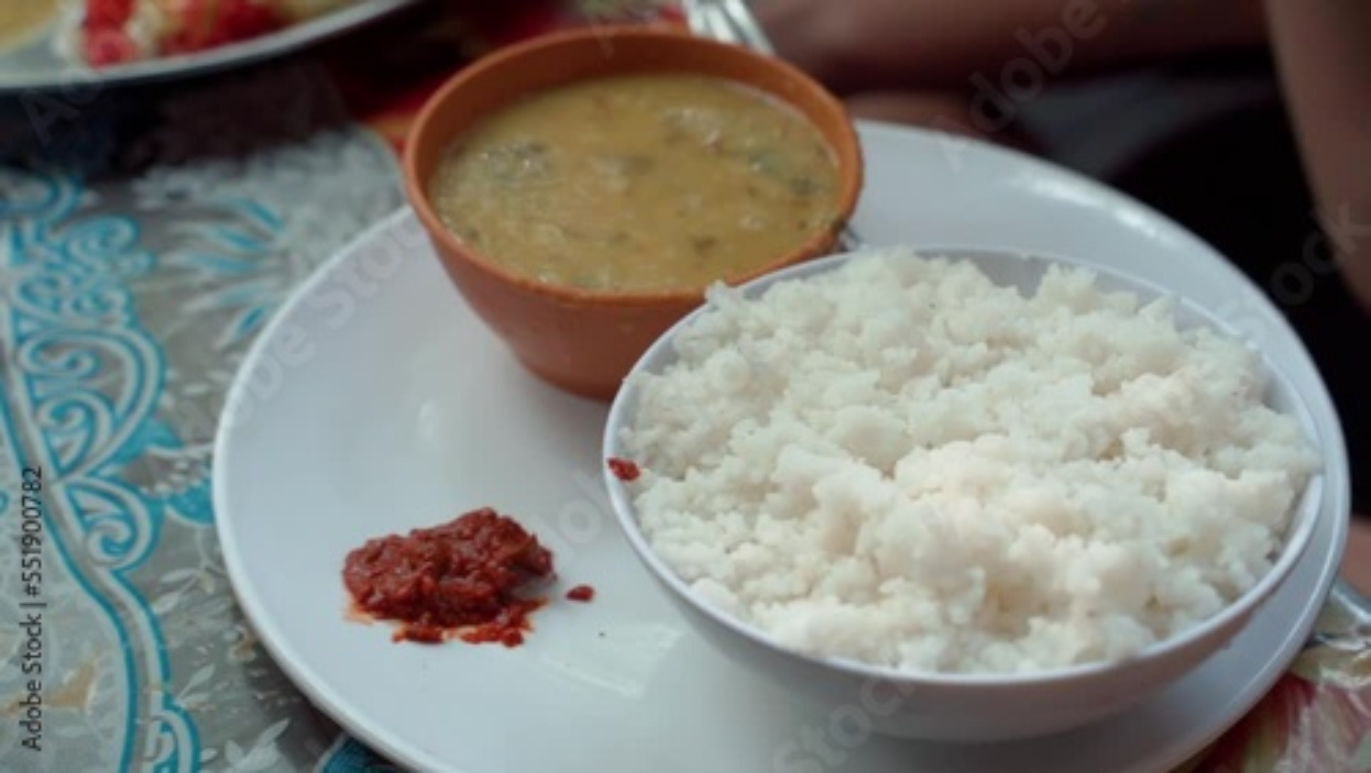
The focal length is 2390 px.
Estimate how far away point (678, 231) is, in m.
0.573
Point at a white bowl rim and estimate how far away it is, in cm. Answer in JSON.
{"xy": [969, 678], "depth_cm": 43.7}
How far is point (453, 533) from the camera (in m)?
0.521
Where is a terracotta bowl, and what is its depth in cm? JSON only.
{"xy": [579, 313], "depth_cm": 54.0}
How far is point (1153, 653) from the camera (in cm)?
43.8
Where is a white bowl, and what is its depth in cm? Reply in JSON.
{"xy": [966, 692], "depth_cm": 43.9}
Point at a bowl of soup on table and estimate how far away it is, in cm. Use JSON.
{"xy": [621, 187], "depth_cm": 58.7}
